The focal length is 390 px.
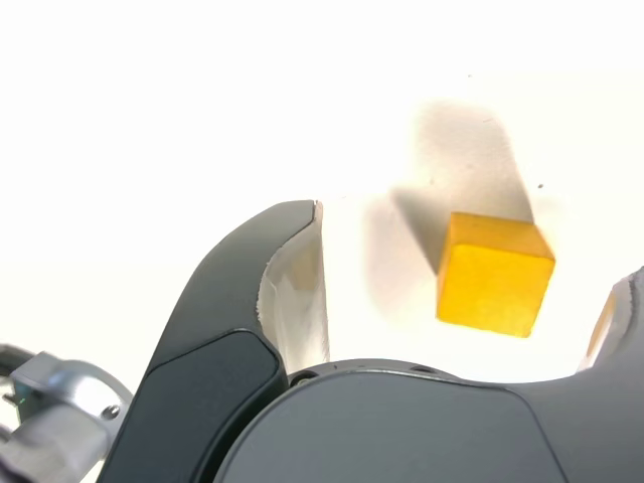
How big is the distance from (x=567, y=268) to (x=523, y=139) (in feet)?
0.22

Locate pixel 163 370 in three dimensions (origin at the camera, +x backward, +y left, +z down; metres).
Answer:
(-0.068, 0.027, 0.023)

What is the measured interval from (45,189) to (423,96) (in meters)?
0.25

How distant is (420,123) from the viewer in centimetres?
18.4

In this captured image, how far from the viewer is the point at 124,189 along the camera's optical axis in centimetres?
24.6

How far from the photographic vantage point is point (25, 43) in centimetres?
22.4

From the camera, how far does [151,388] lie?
66 mm

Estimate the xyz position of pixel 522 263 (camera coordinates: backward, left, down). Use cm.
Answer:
(-15.7, -8.2, 0.8)

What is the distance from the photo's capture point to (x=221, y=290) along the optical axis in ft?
0.27

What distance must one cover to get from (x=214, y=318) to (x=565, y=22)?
175mm

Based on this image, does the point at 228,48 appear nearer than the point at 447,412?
No

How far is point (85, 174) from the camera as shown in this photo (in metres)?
0.25

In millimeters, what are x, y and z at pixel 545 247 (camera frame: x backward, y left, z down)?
(-163, -95, 2)

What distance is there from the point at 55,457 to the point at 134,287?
141 millimetres

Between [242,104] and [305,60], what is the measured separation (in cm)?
4.0

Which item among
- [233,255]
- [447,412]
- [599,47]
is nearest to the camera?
[447,412]

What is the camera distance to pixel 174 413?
0.06m

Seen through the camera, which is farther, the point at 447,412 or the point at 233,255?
the point at 233,255

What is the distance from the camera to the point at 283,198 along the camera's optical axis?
21.9cm

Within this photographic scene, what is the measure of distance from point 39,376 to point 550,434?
15.16 inches

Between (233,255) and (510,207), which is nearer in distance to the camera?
(233,255)

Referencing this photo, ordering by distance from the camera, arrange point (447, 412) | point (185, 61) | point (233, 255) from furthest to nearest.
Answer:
point (185, 61) > point (233, 255) > point (447, 412)

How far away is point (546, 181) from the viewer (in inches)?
7.03
